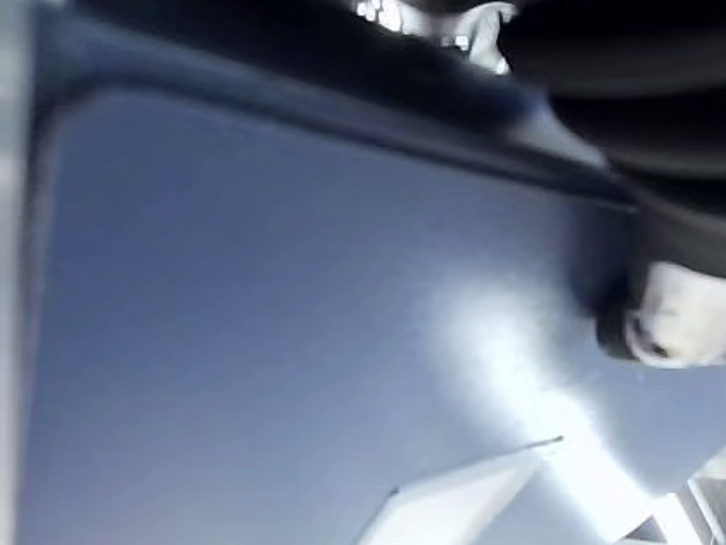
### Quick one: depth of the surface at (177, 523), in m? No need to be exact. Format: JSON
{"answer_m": 0.08}

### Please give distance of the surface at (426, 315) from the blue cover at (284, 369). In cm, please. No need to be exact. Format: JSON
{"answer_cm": 2}

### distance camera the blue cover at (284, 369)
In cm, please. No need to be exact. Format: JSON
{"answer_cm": 7}

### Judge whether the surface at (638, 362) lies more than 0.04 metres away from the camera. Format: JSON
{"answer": true}

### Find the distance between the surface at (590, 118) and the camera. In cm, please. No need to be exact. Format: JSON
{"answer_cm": 6}

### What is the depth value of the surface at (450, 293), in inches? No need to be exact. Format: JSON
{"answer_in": 3}

